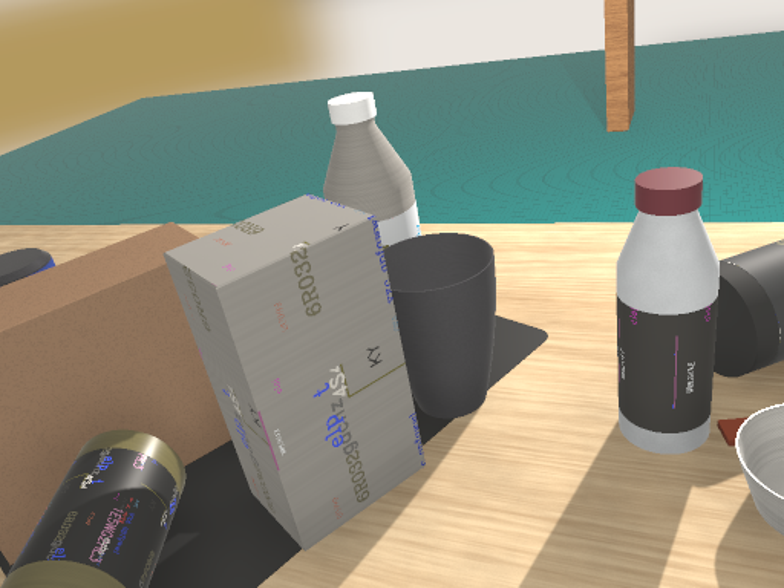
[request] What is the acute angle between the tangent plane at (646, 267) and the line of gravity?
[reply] About 21 deg.
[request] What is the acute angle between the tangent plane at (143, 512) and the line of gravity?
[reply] About 26 deg.
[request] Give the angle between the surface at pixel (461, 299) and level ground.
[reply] About 88 deg.
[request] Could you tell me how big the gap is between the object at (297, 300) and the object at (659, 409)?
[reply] About 11.5 centimeters.
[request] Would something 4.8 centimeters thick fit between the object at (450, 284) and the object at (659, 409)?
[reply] Yes.
